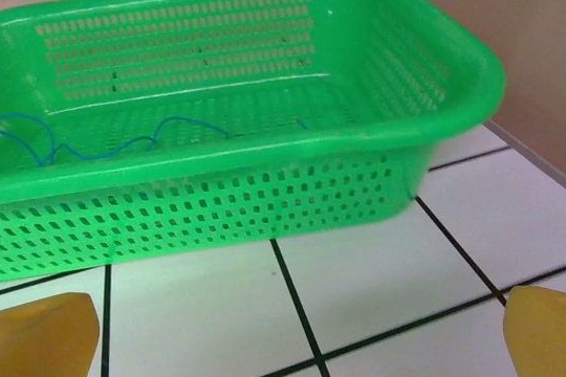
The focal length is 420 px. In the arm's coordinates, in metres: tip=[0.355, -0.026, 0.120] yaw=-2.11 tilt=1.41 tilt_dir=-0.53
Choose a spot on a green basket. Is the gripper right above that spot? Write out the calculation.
Green basket: at (333, 74)
Spot straight below the gripper: below the picture
Error right in the picture ≈ 0.033 m
Error up in the picture ≈ 0.316 m
Picture right, in the arm's axes = (cos(yaw), sin(yaw)) = (cos(-2.11), sin(-2.11)) = (-0.513, -0.858)
Picture up, in the arm's axes = (-sin(yaw), cos(yaw)) = (0.858, -0.513)
Move = error right × picture right + error up × picture up = 0.033 × (-0.513, -0.858) + 0.316 × (0.858, -0.513) = (0.254, -0.190) m
Goal = tip + move = (0.355, -0.026) + (0.254, -0.190) = (0.609, -0.216) m
Length of the move = √(0.254² + (-0.190)²) = 0.317 m
Lined up (within 0.02 m)? 0.317 ≥ 0.02, so no
